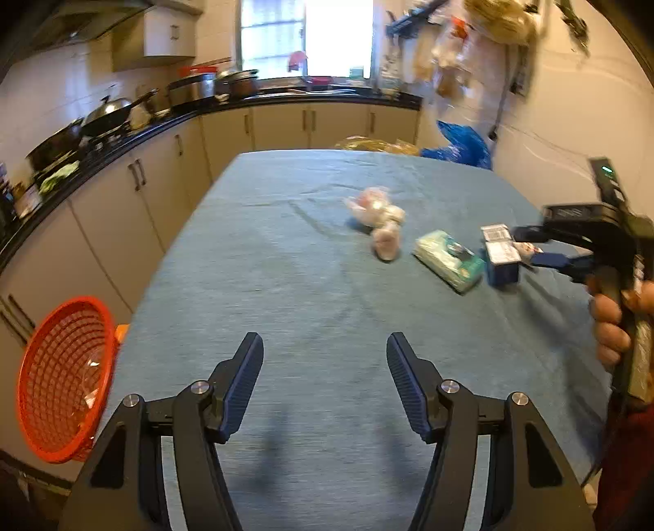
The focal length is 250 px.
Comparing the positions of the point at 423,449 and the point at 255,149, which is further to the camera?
the point at 255,149

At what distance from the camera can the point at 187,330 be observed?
191 mm

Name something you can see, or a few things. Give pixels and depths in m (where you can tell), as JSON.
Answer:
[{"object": "red plastic mesh basket", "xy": [61, 380]}, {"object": "table", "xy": [286, 266], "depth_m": 0.256}]

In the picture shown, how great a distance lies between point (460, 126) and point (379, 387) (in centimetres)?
110.2

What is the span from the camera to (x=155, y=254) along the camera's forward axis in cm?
102.2

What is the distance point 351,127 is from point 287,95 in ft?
1.51

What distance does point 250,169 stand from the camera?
454 millimetres

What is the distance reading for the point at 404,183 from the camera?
42.6cm

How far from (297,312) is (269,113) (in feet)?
5.04

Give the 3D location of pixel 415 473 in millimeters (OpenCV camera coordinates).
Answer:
(58, 130, 115)

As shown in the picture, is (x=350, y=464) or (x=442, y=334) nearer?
(x=350, y=464)

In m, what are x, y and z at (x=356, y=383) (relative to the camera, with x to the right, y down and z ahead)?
(0.023, 0.081, 0.168)

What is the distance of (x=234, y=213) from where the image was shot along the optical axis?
1.086 feet

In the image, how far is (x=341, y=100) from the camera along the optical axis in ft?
4.21

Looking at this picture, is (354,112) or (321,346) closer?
(321,346)

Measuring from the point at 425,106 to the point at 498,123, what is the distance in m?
0.75

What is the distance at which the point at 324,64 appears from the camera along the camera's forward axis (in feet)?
5.01

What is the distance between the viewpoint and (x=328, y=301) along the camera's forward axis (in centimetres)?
22.4
